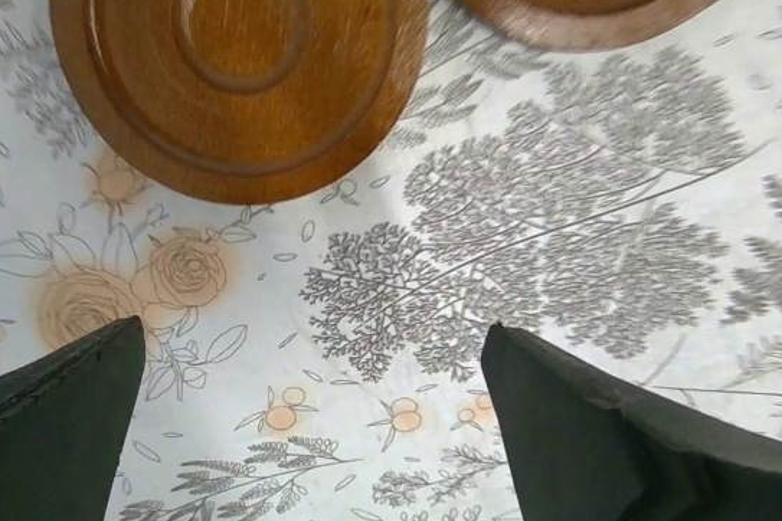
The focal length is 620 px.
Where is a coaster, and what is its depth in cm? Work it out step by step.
Location: (242, 17)
Edge pixels: (61, 59), (421, 59)
Size in the image = 421 - 61 = 360 px
Actual size ~ 10.7 cm
Distance from the camera = focal length * actual size / size in the image = 620 * 10.7 / 360 = 18.4 cm
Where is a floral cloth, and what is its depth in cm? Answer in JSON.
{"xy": [654, 200], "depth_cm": 20.5}
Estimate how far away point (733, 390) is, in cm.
23.0
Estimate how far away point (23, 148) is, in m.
0.202
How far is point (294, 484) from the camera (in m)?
0.247
